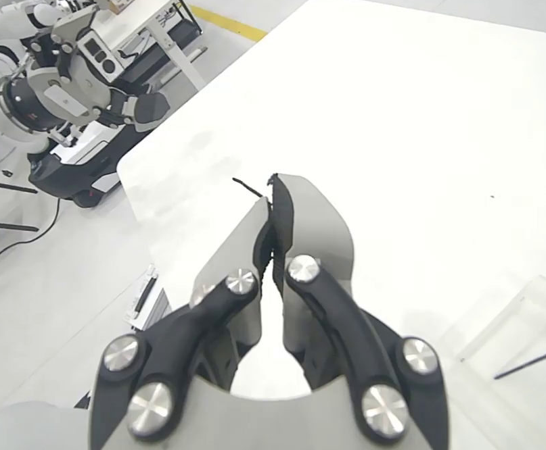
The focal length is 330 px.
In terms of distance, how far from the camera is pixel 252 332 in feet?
0.294

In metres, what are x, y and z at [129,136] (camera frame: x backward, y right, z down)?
(-1.639, -0.769, -0.490)

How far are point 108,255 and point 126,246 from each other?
0.130m

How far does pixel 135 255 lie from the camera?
1.530m

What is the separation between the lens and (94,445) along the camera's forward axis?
62mm

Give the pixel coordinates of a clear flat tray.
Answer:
(543, 301)

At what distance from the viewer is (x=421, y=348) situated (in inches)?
2.84

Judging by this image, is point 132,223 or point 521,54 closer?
point 521,54

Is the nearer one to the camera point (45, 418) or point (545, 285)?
point (545, 285)

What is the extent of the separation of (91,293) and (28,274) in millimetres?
702

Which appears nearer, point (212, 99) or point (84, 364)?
point (212, 99)

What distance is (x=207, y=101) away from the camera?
600 millimetres

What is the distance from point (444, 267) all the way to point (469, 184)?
0.096 meters

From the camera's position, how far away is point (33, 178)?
1.633 m

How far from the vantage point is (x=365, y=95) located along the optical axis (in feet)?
1.411

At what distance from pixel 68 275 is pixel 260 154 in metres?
1.730

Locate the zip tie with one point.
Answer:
[247, 186]

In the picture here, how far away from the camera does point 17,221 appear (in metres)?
2.285

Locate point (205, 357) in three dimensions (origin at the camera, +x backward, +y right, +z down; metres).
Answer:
(-0.076, -0.016, 0.032)
